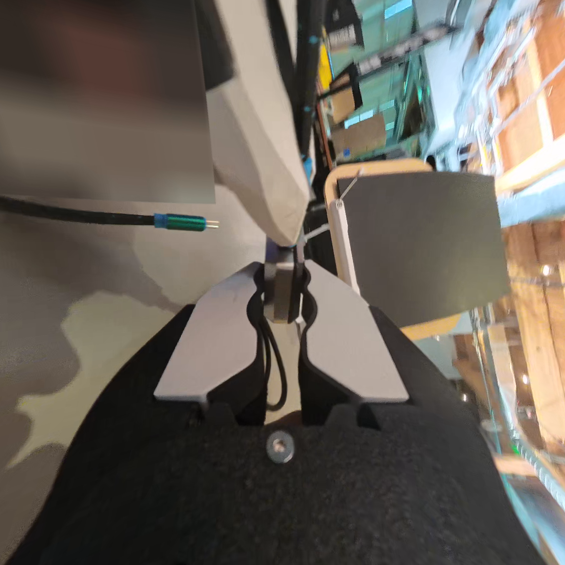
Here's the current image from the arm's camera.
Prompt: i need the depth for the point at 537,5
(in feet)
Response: approximately 9.3 feet

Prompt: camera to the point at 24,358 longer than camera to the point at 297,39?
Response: yep

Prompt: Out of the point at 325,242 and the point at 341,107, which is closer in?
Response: the point at 325,242

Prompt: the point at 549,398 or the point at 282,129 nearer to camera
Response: the point at 282,129

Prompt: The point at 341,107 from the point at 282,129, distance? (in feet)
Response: approximately 9.7 feet

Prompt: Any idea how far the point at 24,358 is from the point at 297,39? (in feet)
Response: approximately 0.6 feet

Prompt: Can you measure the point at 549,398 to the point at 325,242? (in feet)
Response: approximately 17.6 feet

